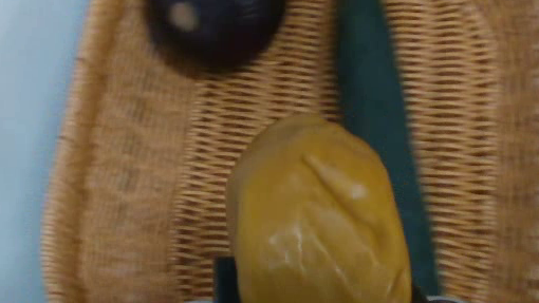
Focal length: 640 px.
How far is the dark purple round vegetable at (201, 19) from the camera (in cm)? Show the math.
True span ≈ 7.7 cm
Edges: (146, 19), (281, 19)
Apparent span = 281 - 146 = 135 px
Depth = focal length × true span / apparent span = 640 × 7.7 / 135 = 36.5 cm
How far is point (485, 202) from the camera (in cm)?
33.5
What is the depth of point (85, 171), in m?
0.345
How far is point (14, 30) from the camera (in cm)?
46.8
